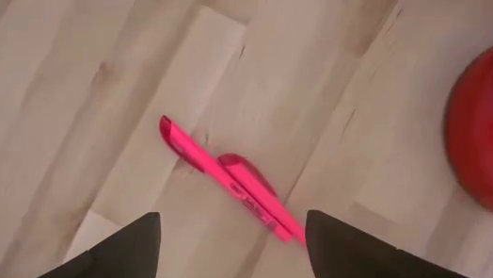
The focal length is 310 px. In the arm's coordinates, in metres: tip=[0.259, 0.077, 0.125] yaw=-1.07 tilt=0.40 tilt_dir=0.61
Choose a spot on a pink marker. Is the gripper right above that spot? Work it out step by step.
Pink marker: at (230, 170)
Spot straight below the gripper: (227, 200)
Offset right in the picture ≈ 0.003 m
Offset up in the picture ≈ 0.024 m
Picture right, in the arm's axes = (cos(yaw), sin(yaw)) = (cos(-1.07), sin(-1.07)) = (0.480, -0.877)
Picture up, in the arm's axes = (-sin(yaw), cos(yaw)) = (0.877, 0.480)
Move = offset right × picture right + offset up × picture up = 0.003 × (0.480, -0.877) + 0.024 × (0.877, 0.480) = (0.022, 0.009) m
New position = tip + move = (0.259, 0.077) + (0.022, 0.009) = (0.281, 0.086) m
Distance to move = √(0.022² + 0.009²) = 0.024 m
Lined up (within 0.02 m)? 0.024 ≥ 0.02, so no
